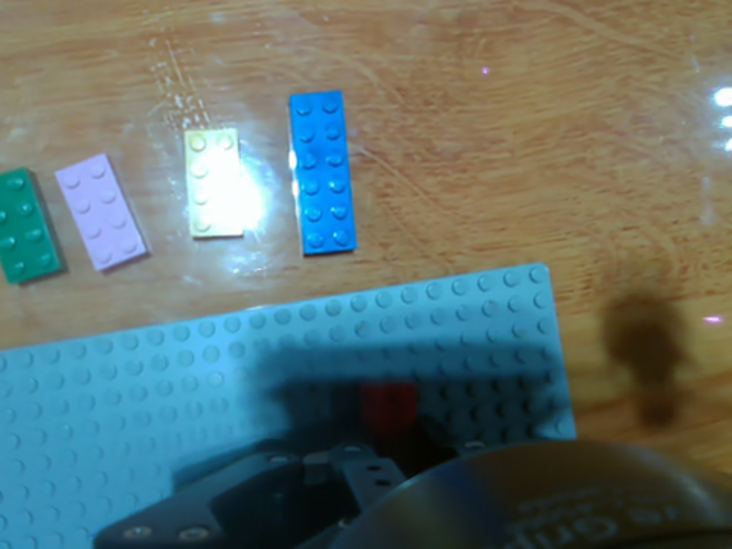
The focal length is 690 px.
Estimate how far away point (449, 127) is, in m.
0.218
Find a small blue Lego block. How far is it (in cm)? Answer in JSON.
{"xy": [319, 150], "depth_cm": 20.9}
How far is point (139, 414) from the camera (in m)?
0.213
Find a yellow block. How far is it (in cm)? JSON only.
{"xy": [211, 147], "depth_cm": 20.9}
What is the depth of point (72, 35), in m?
0.216
